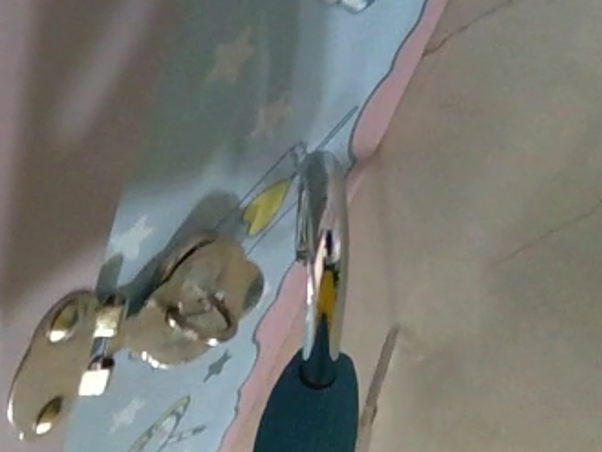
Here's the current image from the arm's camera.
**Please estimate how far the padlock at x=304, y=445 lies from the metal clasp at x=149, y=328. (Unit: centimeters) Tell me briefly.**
About 2.3 cm apart.

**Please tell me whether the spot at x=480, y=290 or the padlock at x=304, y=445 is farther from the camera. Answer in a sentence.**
The spot at x=480, y=290 is the farther one.

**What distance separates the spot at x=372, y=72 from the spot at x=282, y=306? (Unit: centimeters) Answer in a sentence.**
I get 5.1 cm.

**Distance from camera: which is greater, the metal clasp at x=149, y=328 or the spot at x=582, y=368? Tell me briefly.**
Probably the spot at x=582, y=368.

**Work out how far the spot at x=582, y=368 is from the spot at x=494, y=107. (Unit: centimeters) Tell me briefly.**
Roughly 4.3 cm.

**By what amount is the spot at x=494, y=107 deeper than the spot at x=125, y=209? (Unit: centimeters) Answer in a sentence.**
The spot at x=494, y=107 sits 3.9 cm further back.

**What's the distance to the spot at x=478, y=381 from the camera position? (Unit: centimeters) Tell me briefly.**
Approximately 12.5 cm.

